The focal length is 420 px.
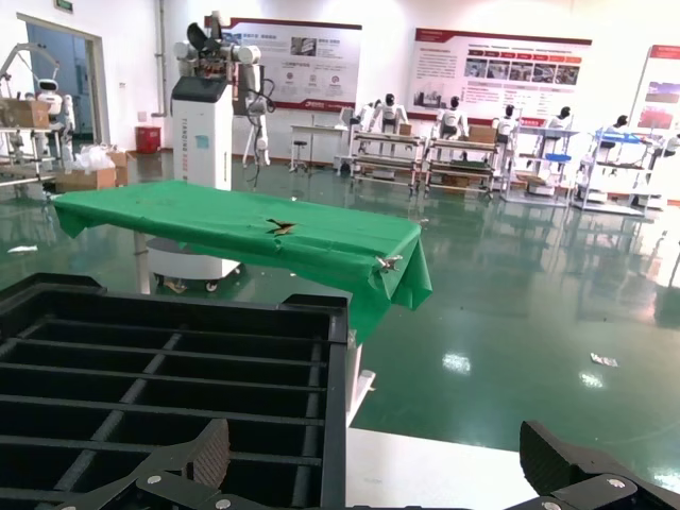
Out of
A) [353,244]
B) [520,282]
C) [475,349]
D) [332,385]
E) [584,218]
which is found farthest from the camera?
[584,218]

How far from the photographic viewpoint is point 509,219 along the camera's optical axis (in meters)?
4.884

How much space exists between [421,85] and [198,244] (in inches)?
236.77

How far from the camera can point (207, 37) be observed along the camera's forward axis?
236.6 centimetres

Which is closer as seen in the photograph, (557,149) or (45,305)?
(45,305)

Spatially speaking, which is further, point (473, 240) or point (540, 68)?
point (540, 68)

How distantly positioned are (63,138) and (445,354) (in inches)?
182.08

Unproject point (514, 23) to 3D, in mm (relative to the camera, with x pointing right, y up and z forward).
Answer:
(2383, 3228, 5693)

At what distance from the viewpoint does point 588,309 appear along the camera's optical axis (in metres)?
2.741

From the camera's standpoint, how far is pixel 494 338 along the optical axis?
2283mm

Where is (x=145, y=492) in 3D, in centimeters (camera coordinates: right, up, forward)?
(-4.9, -5.9, 10.3)

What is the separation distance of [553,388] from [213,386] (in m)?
1.923

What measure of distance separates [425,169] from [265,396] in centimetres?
587.2

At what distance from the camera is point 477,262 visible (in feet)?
11.224

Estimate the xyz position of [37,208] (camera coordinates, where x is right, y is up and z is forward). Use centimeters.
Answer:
(-278.8, 44.5, 376.8)

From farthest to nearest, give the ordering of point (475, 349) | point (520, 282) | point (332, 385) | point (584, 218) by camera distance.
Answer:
point (584, 218) > point (520, 282) > point (475, 349) > point (332, 385)

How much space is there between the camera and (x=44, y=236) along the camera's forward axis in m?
3.144

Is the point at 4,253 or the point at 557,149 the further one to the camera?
the point at 557,149

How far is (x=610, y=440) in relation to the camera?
1597mm

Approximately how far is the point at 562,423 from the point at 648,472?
298 mm

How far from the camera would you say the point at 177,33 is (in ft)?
21.184

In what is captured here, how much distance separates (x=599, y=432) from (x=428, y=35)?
19.002 feet

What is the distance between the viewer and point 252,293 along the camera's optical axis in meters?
2.437
